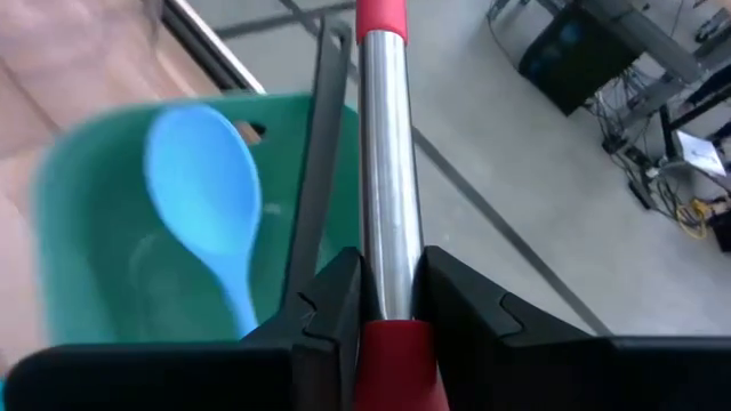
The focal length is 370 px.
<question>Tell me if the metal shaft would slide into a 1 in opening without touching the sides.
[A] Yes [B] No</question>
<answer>[A]</answer>
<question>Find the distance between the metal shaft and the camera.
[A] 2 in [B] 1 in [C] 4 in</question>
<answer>[C]</answer>
